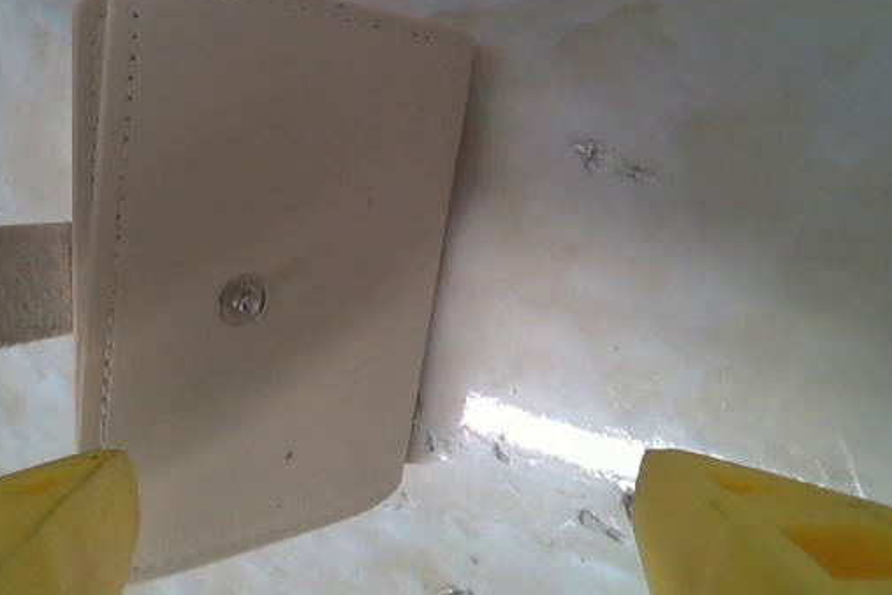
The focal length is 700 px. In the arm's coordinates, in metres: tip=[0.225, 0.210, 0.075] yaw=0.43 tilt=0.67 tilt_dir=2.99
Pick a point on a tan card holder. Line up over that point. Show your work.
Tan card holder: pixel (266, 131)
Going straight down, the gripper lands at: (552, 363)
Error right in the picture ~ -0.031 m
Error up in the picture ~ 0.048 m
Picture right, in the arm's axes = (cos(yaw), sin(yaw)) = (cos(0.43), sin(0.43)) = (0.909, 0.417)
Picture up, in the arm's axes = (-sin(yaw), cos(yaw)) = (-0.417, 0.909)
Move = error right * picture right + error up * picture up = -0.031 * (0.909, 0.417) + 0.048 * (-0.417, 0.909) = (-0.048, 0.031) m
Goal = tip + move = (0.225, 0.210) + (-0.048, 0.031) = (0.177, 0.241) m
Length of the move = sqrt((-0.048)**2 + 0.031**2) = 0.057 m
Already lined up (within 0.02 m)? 0.057 >= 0.02, so no
